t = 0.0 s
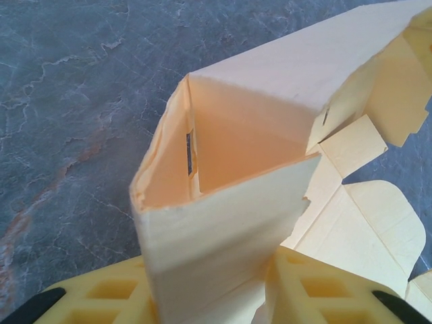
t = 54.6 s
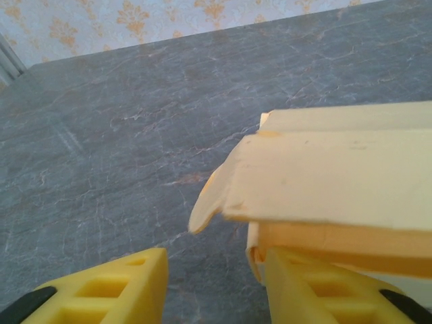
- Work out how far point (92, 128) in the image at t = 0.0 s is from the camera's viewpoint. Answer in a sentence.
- Point (92, 128) in the image at t = 0.0 s sits about 13.4 cm away.
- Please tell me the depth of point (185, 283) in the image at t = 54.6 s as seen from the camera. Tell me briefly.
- Maybe 15.6 cm.
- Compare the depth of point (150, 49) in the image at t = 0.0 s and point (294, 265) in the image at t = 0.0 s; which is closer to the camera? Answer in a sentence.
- Point (294, 265) in the image at t = 0.0 s is closer to the camera.
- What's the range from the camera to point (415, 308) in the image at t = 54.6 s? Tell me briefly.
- About 5.7 cm.
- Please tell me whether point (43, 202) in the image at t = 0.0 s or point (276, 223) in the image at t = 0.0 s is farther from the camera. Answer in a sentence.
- The farther one is point (43, 202) in the image at t = 0.0 s.
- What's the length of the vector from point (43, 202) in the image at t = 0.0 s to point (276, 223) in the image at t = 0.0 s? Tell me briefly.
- roughly 10.0 cm
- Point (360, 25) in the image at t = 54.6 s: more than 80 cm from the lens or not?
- No.
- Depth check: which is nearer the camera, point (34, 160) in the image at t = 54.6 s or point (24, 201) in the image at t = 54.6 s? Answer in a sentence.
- Point (24, 201) in the image at t = 54.6 s is closer to the camera.
